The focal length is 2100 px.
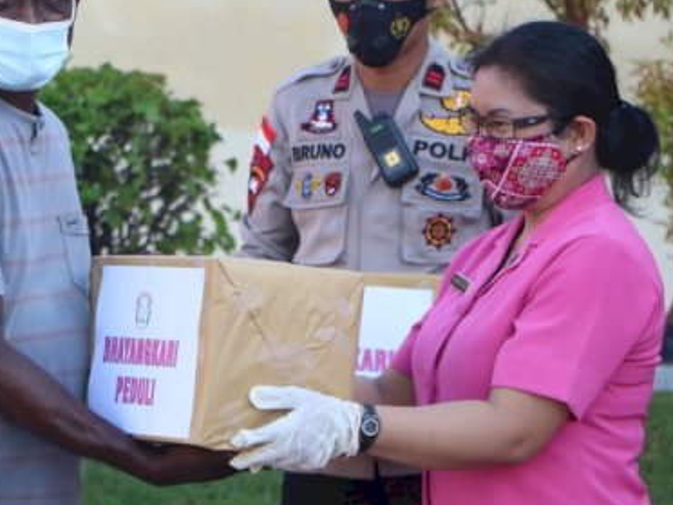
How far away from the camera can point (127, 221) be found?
24.6 feet

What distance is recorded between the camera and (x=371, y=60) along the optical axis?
4391 millimetres

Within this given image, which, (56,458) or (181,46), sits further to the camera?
(181,46)

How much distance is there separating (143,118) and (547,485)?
4.43m

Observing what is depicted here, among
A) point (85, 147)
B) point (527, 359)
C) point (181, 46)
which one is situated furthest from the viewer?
point (181, 46)

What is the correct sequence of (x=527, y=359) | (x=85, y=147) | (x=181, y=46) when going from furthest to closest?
(x=181, y=46), (x=85, y=147), (x=527, y=359)

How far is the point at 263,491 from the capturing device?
699 cm

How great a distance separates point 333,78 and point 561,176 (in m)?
1.19

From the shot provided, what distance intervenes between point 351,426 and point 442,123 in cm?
128

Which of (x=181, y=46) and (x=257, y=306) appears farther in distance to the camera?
(x=181, y=46)

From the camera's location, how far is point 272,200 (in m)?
4.59

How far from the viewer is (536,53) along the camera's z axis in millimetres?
3438

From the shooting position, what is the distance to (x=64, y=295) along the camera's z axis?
11.2 feet

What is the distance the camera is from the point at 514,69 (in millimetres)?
3451

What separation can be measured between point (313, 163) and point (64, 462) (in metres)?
1.24

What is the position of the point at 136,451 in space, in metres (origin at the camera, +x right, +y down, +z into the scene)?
(-0.32, 0.32, 3.36)

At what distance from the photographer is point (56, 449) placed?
3.40 m

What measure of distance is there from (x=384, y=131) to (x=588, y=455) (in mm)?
1255

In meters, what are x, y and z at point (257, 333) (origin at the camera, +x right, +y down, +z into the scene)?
(-0.13, 0.13, 3.36)

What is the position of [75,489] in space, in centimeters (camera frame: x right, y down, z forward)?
(-43, 39, 347)

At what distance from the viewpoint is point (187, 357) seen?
3.33 meters

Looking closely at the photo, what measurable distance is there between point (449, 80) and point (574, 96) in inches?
42.5

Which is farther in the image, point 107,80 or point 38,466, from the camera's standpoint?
point 107,80
